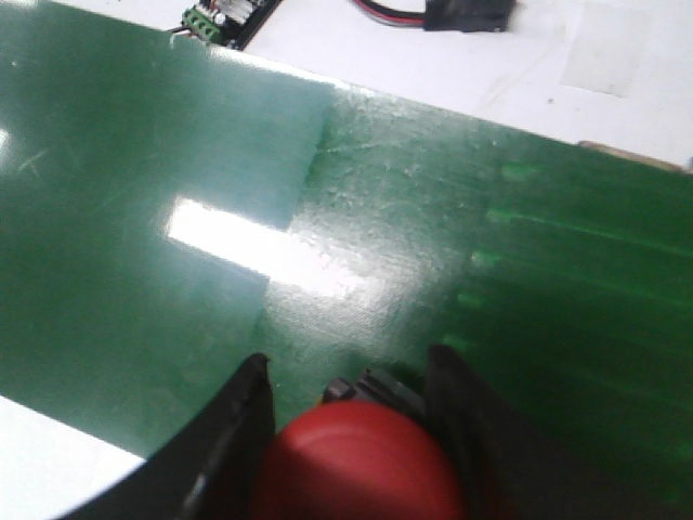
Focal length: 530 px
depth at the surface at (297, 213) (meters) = 0.188
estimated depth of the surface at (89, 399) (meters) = 0.194
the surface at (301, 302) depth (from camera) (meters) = 0.185
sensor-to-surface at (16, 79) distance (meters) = 0.212
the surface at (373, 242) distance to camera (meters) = 0.183
